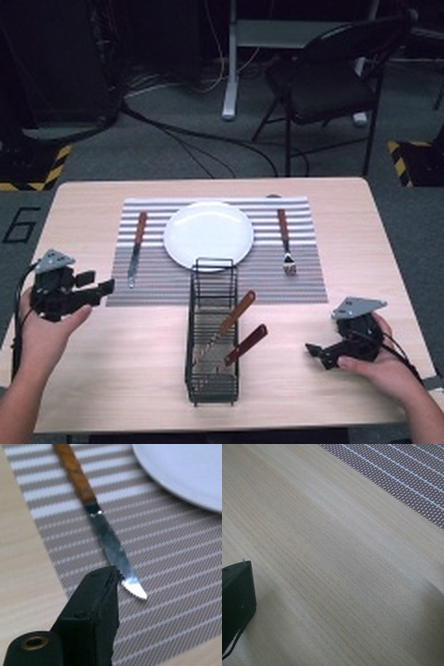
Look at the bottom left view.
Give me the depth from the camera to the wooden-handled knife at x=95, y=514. I'd say 10.5 inches.
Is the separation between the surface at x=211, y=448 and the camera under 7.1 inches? no
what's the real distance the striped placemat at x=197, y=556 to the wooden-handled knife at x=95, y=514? The distance is about 3.7 inches.
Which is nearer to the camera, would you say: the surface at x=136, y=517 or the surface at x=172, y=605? Going with the surface at x=172, y=605.
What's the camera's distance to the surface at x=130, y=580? Around 9.0 inches.
